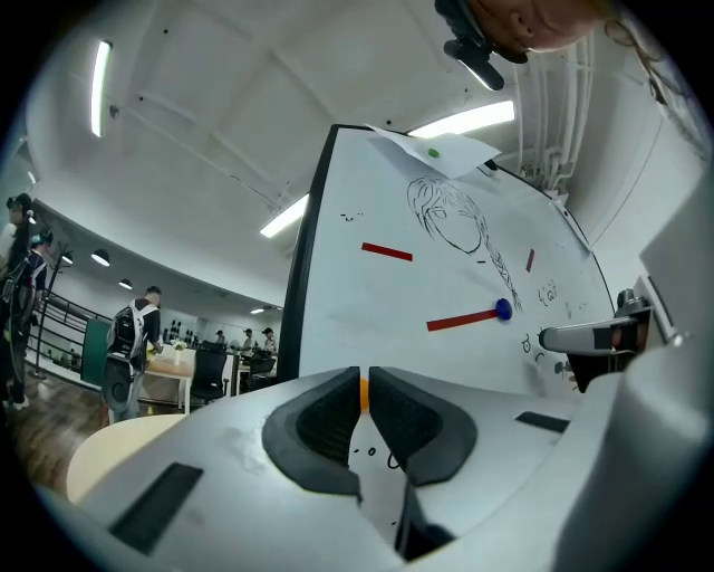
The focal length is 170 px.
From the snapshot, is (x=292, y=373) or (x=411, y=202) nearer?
(x=292, y=373)

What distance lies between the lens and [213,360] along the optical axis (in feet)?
6.849

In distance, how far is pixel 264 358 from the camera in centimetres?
310.8

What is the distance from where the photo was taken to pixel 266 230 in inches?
95.24

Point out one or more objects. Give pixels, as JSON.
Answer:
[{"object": "orange magnet", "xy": [363, 392]}]

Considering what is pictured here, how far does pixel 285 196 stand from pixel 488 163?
2970mm

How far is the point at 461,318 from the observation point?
176 mm

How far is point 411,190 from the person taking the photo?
0.259 metres

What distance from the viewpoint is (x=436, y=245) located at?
0.706ft

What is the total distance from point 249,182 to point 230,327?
111.57 inches

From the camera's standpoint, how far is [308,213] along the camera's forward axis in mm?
209

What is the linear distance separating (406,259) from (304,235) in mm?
128

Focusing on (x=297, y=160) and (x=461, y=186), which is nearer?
(x=461, y=186)

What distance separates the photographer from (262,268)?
10.823 feet

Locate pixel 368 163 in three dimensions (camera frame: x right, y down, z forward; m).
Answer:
(0.018, -0.232, 0.281)

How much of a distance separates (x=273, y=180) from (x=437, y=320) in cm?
310.6

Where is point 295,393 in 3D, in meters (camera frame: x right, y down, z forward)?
(-0.030, 0.051, 0.069)

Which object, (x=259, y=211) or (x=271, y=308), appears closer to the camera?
(x=259, y=211)
